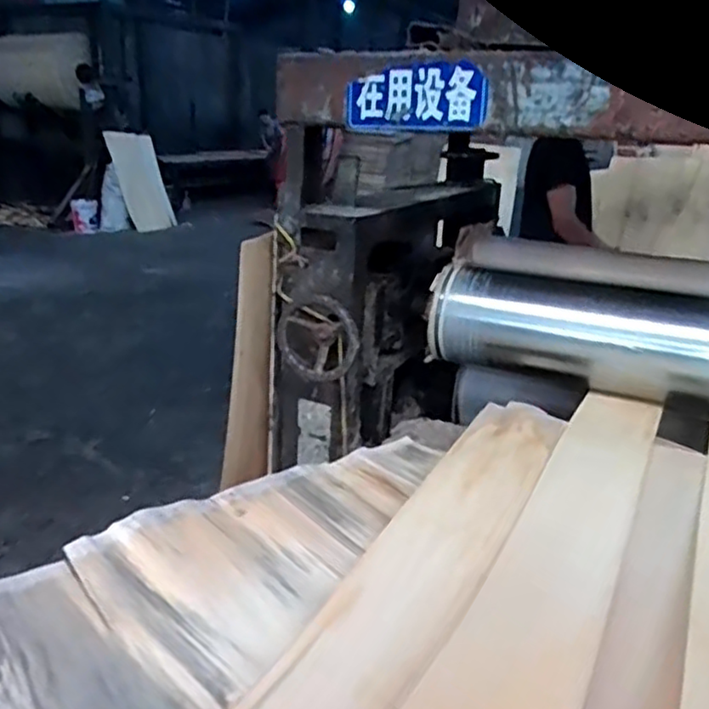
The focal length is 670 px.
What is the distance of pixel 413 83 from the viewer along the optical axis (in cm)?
104.2

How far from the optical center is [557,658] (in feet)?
2.286

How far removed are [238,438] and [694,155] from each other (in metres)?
2.029

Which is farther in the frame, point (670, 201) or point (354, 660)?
point (670, 201)

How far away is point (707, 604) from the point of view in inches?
28.86

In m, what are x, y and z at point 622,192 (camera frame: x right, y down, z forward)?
(1.038, -0.627, 2.597)

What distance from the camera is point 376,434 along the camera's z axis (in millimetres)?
1425

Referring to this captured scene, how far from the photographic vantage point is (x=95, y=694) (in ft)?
2.255

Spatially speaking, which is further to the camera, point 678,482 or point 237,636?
point 678,482

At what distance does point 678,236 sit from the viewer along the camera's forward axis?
249.4cm

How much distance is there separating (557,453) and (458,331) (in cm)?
34.1

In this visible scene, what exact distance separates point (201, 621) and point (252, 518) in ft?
0.625

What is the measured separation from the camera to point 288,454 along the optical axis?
1.374 metres

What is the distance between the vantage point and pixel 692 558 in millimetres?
832

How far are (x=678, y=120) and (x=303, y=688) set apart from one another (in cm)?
86.0

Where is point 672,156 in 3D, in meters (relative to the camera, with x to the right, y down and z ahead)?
(1.167, -0.724, 2.460)

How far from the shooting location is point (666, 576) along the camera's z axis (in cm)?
81.4

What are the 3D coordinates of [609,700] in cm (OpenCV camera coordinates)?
(25.2, 34.1, 66.2)

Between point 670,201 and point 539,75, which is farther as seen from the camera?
point 670,201

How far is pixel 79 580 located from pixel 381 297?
77.2 centimetres

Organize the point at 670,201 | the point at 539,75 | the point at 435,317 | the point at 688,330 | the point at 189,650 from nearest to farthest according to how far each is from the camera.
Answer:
the point at 189,650, the point at 539,75, the point at 688,330, the point at 435,317, the point at 670,201

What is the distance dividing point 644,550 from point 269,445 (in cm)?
78.1

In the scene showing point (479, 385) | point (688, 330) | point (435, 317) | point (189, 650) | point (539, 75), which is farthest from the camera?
point (479, 385)
